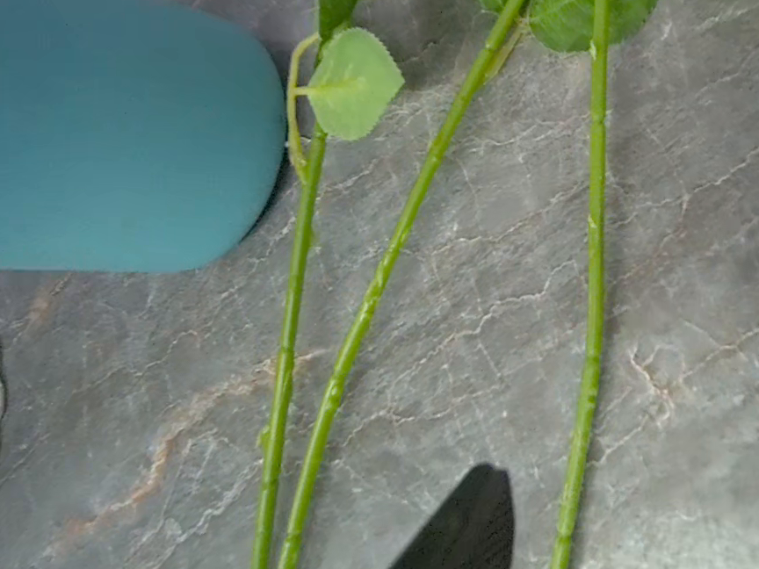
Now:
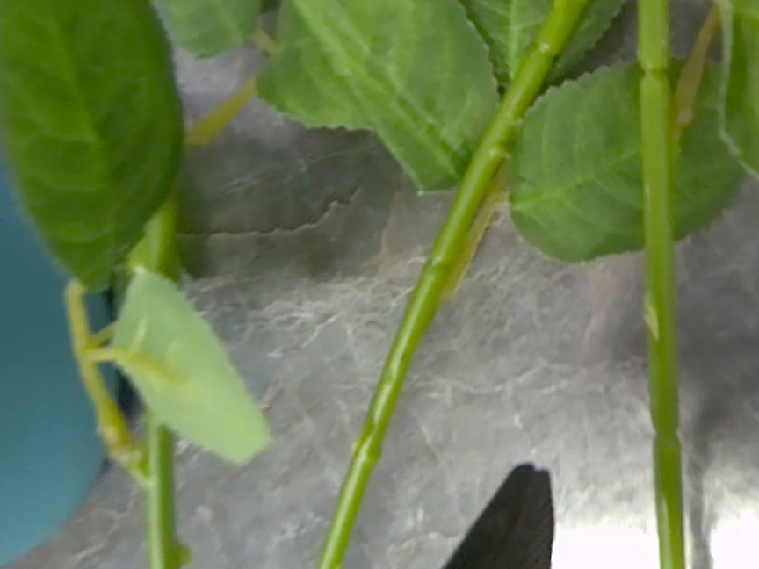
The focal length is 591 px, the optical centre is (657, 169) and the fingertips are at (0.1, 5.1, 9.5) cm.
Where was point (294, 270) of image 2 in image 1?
[401, 85]
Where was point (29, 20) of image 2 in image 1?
out of view
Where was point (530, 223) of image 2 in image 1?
[539, 28]
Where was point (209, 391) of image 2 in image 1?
[365, 87]
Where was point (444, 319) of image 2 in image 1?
[485, 100]
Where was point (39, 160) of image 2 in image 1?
out of view
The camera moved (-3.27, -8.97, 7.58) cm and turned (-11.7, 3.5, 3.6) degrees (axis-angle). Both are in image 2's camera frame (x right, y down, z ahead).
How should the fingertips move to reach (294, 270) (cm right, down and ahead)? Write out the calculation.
In image 1: (401, 85)
Lens distortion: small
Corrected for the turn = (401, 85) rotated by (11.7, -3.5, -3.6) degrees = (333, -29)
Shift in y = -29 - 270 = -299 px
Pixels from centre = -29 - 169 = -198 px
Depth = (focal length * move down - pixels from centre * move ahead) / shift = (591 * (-8.97) - (-198) * 7.58) / (-299) = (-5301.27 - (-1500.84)) / (-299) = -3800.43 / (-299) = 12.7 cm
Right of the camera ≈ -7.8 cm
Down from the camera ≈ 2.0 cm
From the fingertips = (right, down, depth) - fingertips = (-7.8, 2.0, 12.7) - (0.1, 5.1, 9.5) = (-7.9, -3.1, 3.2) cm
Would the fingertips close on that exact spot? no
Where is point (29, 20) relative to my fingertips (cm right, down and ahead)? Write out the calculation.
In image 1: out of view, so can't triangulate
Depth ≈ 8.1 cm
Right of the camera = (x - centre x) * depth / focal length = (29 - 657) * 8.1 / 591 = -8.6 cm
Down from the camera = (y - centre y) * depth / focal length = (20 - 169) * 8.1 / 591 = -2.0 cm
From the fingertips = (right, down, depth) - fingertips = (-8.6, -2.0, 8.1) - (0.1, 5.1, 9.5) = (-8.7, -7.1, -1.4) cm
Would the fingertips close on that exact spot? no
